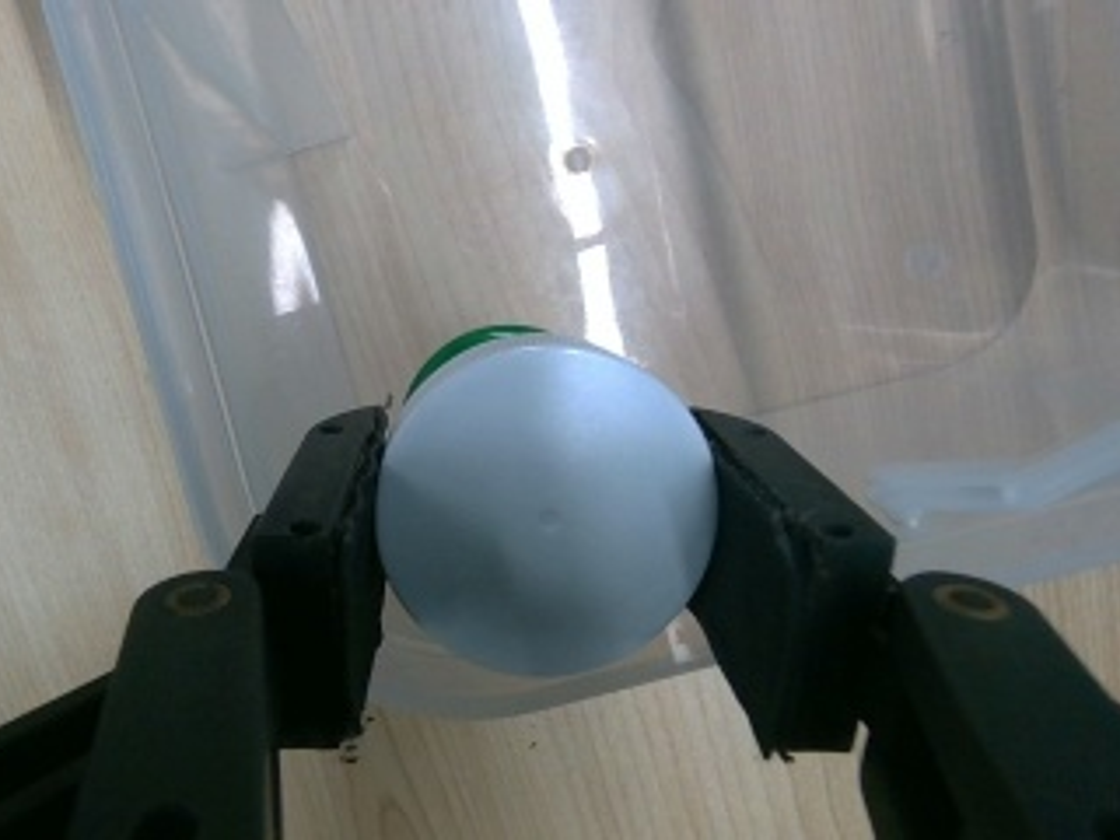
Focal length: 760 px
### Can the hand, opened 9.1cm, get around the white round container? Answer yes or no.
yes

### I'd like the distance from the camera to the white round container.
~8.6cm

